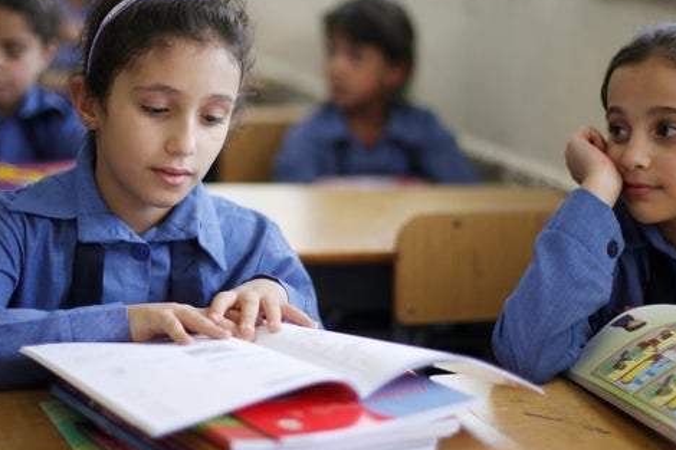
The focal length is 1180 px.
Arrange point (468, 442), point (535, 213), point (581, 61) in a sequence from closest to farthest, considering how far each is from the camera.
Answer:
point (468, 442) < point (535, 213) < point (581, 61)

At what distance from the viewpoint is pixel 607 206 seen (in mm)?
1642

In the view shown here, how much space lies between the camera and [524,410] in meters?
1.41

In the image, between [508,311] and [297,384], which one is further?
[508,311]

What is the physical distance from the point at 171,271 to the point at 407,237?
0.63 metres

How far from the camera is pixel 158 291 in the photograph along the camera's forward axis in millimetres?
1619

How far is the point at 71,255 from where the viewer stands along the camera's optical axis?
1578mm

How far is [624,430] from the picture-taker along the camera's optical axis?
1.38 metres

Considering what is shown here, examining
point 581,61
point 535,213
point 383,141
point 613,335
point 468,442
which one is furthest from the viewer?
point 383,141

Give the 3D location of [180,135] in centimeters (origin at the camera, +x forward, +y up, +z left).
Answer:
(151, 11, 20)

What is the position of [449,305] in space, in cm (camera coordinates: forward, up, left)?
(221, -15, -21)

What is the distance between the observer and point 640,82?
5.69 feet

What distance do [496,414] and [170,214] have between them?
1.76 feet

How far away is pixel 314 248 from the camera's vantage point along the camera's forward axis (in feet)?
7.15

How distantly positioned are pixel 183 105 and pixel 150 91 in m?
0.05

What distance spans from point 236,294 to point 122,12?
0.43m

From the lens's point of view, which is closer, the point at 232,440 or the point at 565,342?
the point at 232,440

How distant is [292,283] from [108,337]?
14.4 inches

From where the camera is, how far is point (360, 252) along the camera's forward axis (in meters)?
2.18

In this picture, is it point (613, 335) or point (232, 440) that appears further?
point (613, 335)

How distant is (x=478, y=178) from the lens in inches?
127

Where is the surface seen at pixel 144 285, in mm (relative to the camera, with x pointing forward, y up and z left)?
(1600, -82, 262)

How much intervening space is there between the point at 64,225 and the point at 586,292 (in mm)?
703
